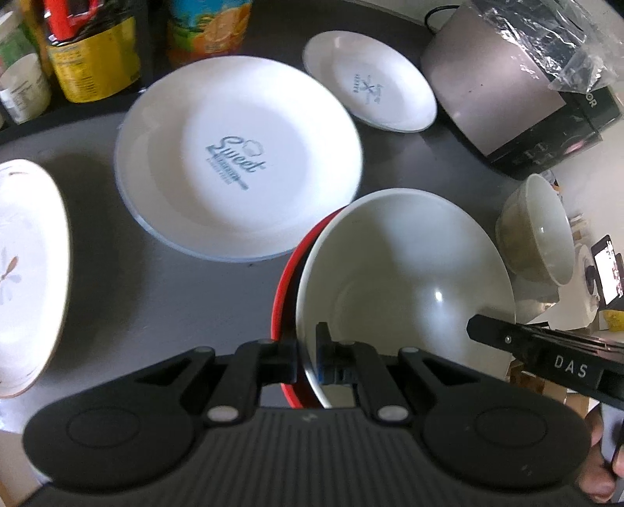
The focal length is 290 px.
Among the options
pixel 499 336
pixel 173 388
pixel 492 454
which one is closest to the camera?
pixel 492 454

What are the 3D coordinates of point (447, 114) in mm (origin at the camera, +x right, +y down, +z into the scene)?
(187, -196, 321)

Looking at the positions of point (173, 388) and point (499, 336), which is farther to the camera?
point (499, 336)

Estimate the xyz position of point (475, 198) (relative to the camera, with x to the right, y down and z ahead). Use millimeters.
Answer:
(224, -83, 336)

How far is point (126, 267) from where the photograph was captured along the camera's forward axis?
19.8 centimetres

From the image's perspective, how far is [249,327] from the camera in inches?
8.64

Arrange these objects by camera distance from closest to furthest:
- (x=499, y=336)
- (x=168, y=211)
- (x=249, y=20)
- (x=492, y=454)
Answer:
(x=492, y=454) < (x=499, y=336) < (x=168, y=211) < (x=249, y=20)

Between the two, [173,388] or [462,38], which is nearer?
[173,388]

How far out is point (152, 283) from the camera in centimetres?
20.3

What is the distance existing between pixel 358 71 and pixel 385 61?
50mm

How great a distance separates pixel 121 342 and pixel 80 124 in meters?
0.220

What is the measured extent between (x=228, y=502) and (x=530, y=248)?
0.352 meters

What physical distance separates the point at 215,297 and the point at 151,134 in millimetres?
149

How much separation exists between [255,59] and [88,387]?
33.0 centimetres

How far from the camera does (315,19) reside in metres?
0.322

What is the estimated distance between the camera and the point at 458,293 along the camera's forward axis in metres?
0.188

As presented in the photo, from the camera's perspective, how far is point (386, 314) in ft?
0.647

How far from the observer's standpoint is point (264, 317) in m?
0.225

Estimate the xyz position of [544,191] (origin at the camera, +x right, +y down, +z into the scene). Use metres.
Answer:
(0.338, -0.099, 0.304)

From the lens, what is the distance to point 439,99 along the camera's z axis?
315 mm

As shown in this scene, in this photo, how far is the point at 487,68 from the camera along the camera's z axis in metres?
0.234

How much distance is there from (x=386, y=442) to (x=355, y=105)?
32.8cm

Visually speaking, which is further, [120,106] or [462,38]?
[462,38]
